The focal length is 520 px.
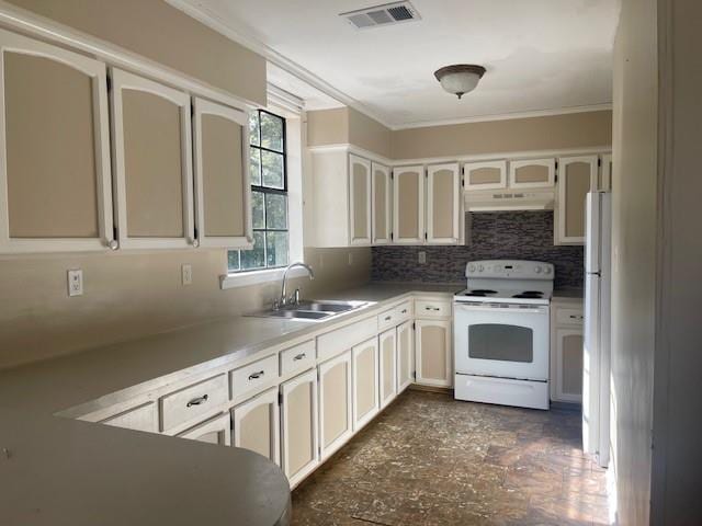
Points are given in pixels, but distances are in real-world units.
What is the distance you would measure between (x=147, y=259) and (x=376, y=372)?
192 centimetres

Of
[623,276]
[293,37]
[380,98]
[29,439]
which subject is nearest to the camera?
[29,439]

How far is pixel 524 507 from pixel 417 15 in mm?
2483

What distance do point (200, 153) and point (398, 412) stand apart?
2626 mm

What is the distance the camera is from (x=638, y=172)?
5.26 ft

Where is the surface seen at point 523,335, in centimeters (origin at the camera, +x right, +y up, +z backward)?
(135, -57, -404)

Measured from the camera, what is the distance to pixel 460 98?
3613mm

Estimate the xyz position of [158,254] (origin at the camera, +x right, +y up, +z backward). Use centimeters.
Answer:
(-92, 4, -247)

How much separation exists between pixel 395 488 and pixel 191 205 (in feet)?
6.09

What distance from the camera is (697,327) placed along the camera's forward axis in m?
1.17

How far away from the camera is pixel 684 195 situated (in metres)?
1.17

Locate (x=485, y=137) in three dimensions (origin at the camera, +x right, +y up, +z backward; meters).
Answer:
(1.17, 1.09, -4.49)

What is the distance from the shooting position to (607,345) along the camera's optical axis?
3010mm

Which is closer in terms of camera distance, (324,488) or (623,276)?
(623,276)

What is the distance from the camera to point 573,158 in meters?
4.23

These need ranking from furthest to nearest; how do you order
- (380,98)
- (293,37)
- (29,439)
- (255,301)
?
(380,98) > (255,301) > (293,37) > (29,439)

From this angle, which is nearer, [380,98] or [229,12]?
[229,12]

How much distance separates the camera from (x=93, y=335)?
2135 mm

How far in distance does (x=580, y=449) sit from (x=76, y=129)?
3.32m

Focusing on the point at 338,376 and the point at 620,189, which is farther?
the point at 338,376

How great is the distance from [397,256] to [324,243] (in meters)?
1.35

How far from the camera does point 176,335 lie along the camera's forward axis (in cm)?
244

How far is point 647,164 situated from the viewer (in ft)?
4.58
